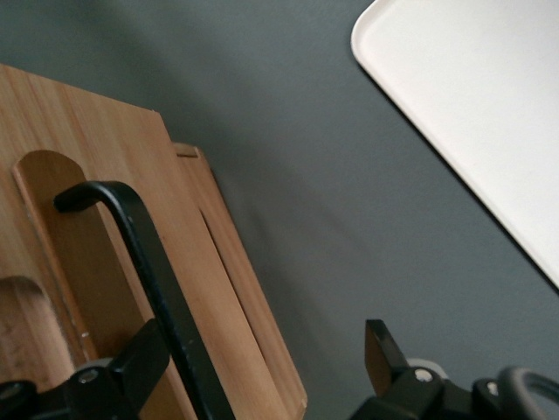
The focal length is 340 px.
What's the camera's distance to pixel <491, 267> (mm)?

The estimated depth of pixel <491, 267> from the camera is 335 millimeters.

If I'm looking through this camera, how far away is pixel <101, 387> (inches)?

Along the camera's viewing axis, pixel <101, 387> is 3.6 inches out.

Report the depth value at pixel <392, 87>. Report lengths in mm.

The distance from the camera to pixel <392, 87> is 342 millimeters.

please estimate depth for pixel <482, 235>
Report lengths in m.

From the viewpoint of this photo, pixel <482, 235> is 0.335 meters away.

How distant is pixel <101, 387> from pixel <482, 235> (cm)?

Between pixel <482, 235> and pixel <101, 387>, the distance is 34.9 centimeters.

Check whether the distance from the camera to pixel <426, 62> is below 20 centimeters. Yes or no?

no

